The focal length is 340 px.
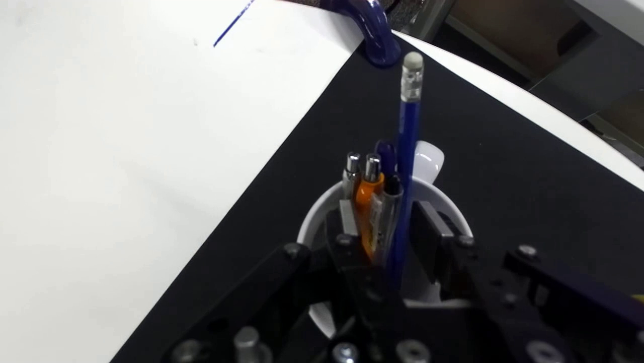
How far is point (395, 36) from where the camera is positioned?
0.309 m

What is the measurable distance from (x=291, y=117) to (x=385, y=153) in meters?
0.145

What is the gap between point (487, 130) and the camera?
11.47 inches

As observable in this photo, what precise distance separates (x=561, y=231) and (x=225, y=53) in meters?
0.313

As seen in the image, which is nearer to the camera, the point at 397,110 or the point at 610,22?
the point at 397,110

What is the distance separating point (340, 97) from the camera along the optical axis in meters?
0.293

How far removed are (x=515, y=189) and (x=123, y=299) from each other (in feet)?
1.022

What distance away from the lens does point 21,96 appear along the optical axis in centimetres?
28.4

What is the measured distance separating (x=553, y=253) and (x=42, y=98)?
42.9 cm

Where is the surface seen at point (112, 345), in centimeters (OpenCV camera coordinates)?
(-14.2, 11.4, 24.0)

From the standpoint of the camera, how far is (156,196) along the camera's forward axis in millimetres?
267

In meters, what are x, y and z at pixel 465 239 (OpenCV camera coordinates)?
(0.054, 0.021, 0.125)

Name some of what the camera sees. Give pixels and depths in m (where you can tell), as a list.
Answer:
- blue pencil (409, 123): 0.145 m
- orange pen (369, 193): 0.159 m
- clear pen (389, 212)
- silver-tipped pen (351, 173): 0.162 m

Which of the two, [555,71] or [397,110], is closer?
[397,110]

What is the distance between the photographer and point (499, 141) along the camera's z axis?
0.289 m

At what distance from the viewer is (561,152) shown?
28.9 centimetres

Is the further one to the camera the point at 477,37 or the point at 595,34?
the point at 477,37

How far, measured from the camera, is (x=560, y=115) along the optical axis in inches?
11.74
